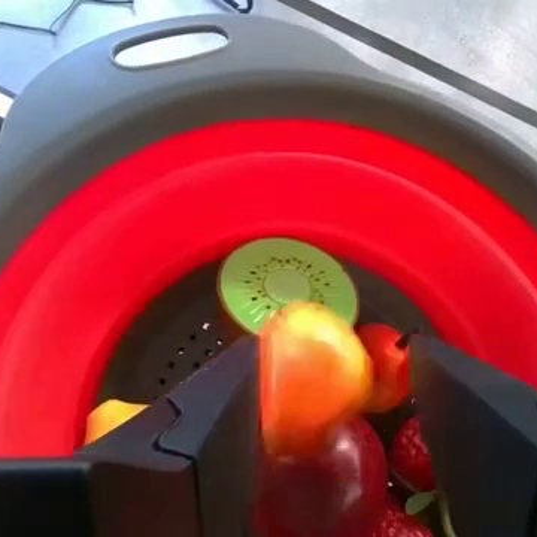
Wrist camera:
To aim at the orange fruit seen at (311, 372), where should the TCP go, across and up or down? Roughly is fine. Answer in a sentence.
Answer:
Shift it 1 cm to the left and 1 cm down.
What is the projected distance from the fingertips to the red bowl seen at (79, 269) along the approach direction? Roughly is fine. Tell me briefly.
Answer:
Approx. 4 cm.
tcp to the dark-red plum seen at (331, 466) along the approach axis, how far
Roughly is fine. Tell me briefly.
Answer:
1 cm more.
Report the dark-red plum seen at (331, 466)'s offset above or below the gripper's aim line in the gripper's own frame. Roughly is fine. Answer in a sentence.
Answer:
The gripper's vertical error to the dark-red plum seen at (331, 466), expressed in its own frame, is 4 cm down.
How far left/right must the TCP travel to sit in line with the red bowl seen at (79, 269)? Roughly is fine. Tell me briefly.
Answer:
Close to 8 cm to the left.
